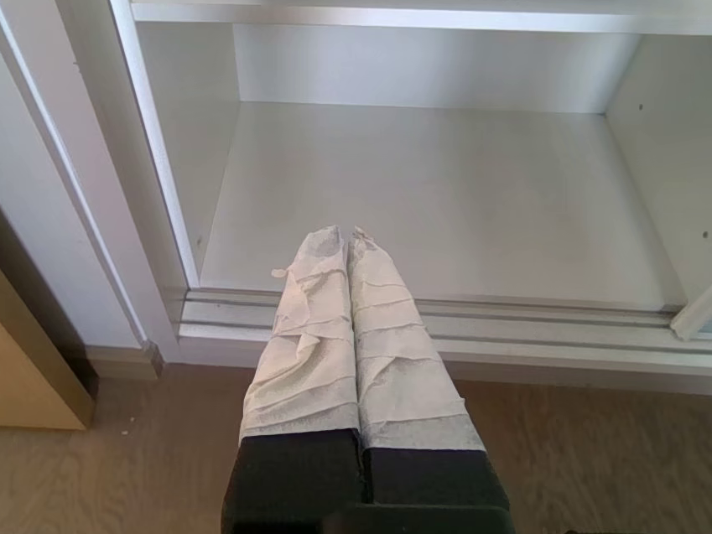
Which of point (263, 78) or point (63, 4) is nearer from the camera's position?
point (63, 4)

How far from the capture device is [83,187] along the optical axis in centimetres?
53.8

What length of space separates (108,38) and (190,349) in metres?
0.515

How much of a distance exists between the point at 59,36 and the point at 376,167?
75.7 centimetres

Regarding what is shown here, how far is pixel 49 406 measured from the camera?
2.382 feet

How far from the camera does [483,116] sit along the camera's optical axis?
1.237 meters

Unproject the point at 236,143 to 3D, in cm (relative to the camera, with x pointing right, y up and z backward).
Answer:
(-25.2, 25.9, -113.0)

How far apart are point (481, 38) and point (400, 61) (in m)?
0.162

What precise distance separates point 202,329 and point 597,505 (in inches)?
25.04

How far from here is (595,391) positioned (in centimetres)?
93.0

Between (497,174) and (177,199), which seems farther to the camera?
(497,174)

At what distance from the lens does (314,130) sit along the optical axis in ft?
3.854

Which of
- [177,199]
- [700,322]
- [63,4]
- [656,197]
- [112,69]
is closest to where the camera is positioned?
[63,4]

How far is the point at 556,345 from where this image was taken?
89.1 centimetres

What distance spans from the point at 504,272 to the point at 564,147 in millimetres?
388

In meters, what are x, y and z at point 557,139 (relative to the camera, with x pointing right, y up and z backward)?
(0.420, 0.269, -1.212)

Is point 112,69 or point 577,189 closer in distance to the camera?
point 112,69

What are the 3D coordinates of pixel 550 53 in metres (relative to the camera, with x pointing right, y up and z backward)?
(0.385, 0.428, -1.147)

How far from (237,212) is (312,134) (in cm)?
27.1

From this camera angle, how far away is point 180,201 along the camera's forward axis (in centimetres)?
74.4

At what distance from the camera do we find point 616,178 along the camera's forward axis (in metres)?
1.152

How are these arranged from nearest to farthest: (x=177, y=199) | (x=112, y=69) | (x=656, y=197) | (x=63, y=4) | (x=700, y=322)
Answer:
(x=63, y=4), (x=112, y=69), (x=177, y=199), (x=700, y=322), (x=656, y=197)

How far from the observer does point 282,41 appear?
110.9 cm
